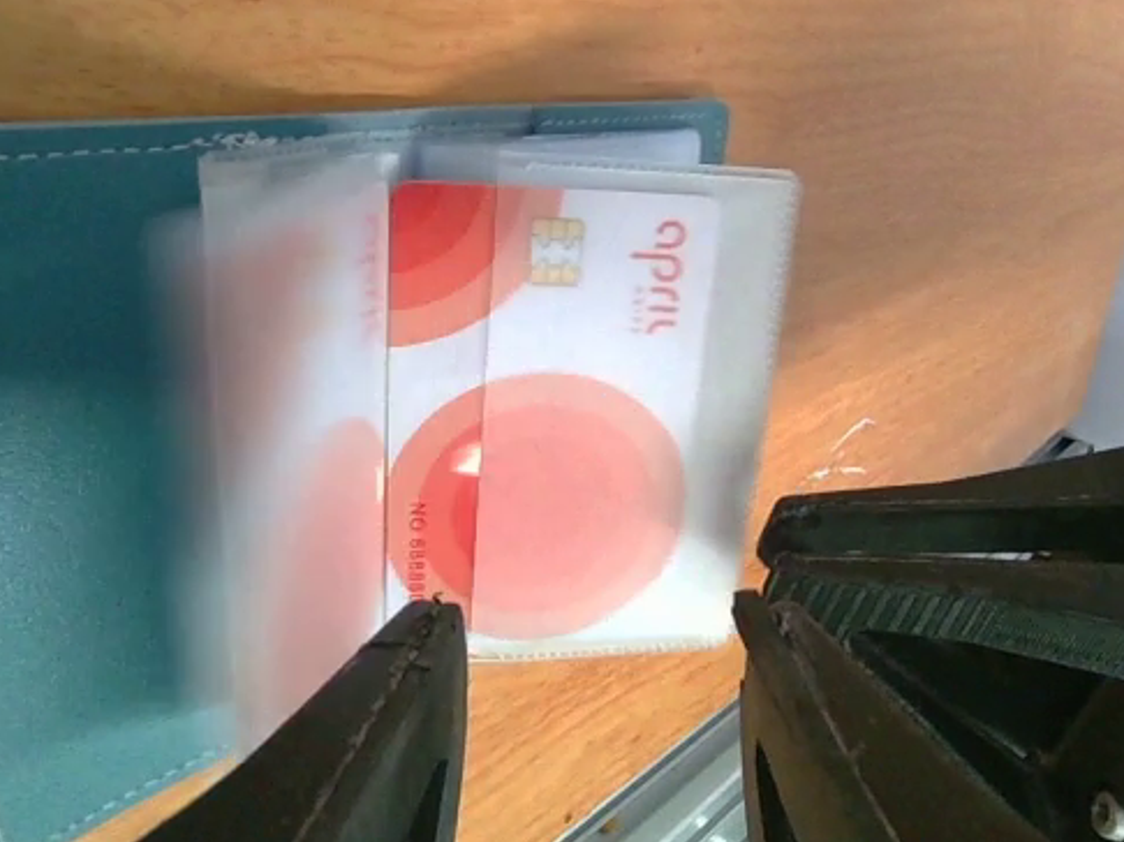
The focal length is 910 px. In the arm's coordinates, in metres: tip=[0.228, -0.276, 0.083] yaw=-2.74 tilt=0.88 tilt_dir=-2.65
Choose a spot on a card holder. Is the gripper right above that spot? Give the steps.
Card holder: at (17, 373)
Spot straight below the gripper: (272, 452)
Gap right in the picture ≈ -0.028 m
Gap up in the picture ≈ 0.021 m
Picture right, in the arm's axes = (cos(yaw), sin(yaw)) = (cos(-2.74), sin(-2.74)) = (-0.920, -0.391)
Picture up, in the arm's axes = (-sin(yaw), cos(yaw)) = (0.391, -0.920)
Move = gap right × picture right + gap up × picture up = -0.028 × (-0.920, -0.391) + 0.021 × (0.391, -0.920) = (0.034, -0.008) m
Goal = tip + move = (0.228, -0.276) + (0.034, -0.008) = (0.262, -0.284) m
Length of the move = √(0.034² + (-0.008)²) = 0.035 m
Lined up (within 0.02 m)? 0.035 ≥ 0.02, so no
